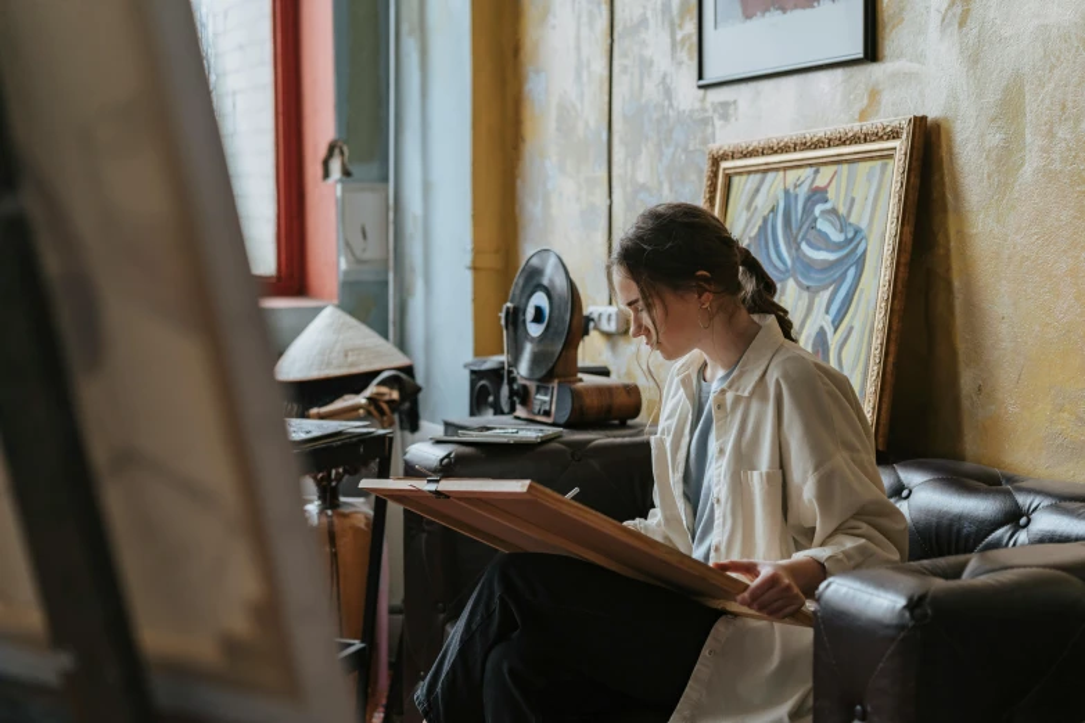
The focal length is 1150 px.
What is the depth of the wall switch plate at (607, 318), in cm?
358.6
